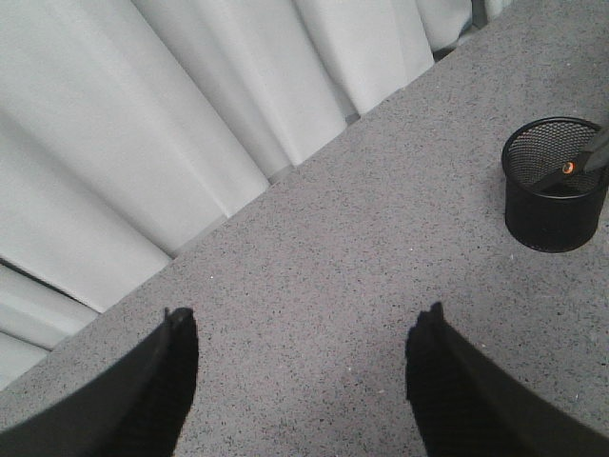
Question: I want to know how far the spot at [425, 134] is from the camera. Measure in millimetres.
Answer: 577 mm

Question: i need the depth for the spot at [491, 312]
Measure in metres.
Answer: 0.435 m

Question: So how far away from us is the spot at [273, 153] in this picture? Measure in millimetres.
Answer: 603 mm

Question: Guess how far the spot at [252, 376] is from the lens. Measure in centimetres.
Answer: 47.1 cm

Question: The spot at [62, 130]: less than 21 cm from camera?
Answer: no

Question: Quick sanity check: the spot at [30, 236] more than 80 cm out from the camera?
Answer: no

